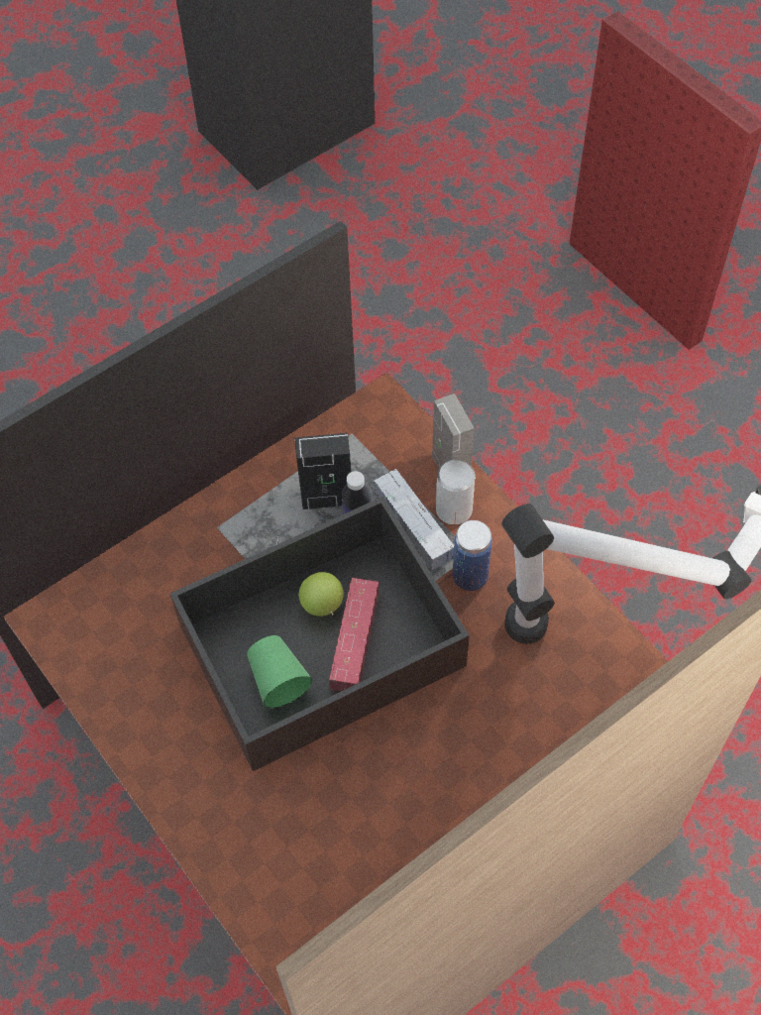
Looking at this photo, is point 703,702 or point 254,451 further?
point 254,451

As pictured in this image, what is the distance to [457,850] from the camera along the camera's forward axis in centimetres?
166.0

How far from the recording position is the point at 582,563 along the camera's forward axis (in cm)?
318.1

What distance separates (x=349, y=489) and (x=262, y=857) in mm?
628

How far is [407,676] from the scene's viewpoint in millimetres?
2271

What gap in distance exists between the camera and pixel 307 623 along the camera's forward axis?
240.5 centimetres

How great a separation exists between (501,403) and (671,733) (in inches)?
59.96

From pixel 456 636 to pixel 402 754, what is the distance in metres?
0.216

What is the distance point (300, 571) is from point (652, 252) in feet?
4.690

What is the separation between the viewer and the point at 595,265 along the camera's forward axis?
362.4 centimetres

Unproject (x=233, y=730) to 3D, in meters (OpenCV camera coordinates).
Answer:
(-0.241, 0.364, 2.279)

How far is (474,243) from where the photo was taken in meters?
3.682

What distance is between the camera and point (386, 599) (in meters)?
2.427

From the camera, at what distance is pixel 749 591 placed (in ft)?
10.294

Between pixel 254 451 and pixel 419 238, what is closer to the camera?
pixel 254 451

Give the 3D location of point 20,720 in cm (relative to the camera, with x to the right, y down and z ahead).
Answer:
(-77.7, 45.9, 300.5)

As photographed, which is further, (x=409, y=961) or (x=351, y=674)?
(x=351, y=674)
